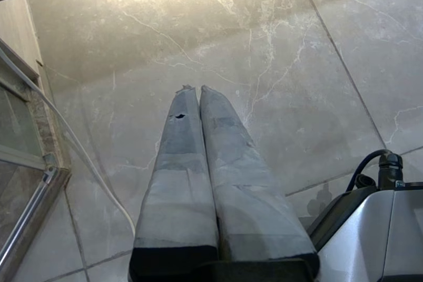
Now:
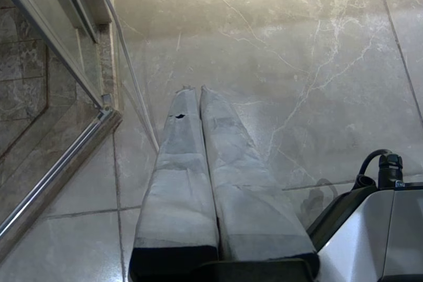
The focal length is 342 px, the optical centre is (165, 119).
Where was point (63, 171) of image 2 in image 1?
[17, 243]
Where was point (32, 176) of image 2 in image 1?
out of view
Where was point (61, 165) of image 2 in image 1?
[14, 239]
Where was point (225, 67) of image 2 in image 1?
[165, 96]
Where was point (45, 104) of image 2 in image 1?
out of view
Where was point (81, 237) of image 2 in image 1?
out of view
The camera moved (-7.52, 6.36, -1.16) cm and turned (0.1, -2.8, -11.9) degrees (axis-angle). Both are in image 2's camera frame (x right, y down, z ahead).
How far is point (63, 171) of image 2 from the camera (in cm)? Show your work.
In image 1: (17, 243)
Lens distortion: small
With the camera's turn undone = (17, 243) rotated by (-0.1, 2.8, 11.9) degrees = (14, 210)
Parallax in x = 14 - 63 = -49 px
Pixels from centre = 14 - 165 = -151 px
Depth = (focal length * move right - pixels from centre * move ahead) / parallax = (342 * (-7.52) - (-151) * (-1.16)) / (-49) = (-2571.84 - 175.16) / (-49) = -2747 / (-49) = 56.1 cm
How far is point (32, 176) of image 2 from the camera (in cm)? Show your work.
In image 1: out of view, so can't triangulate
Depth by eye ~ 56.8 cm
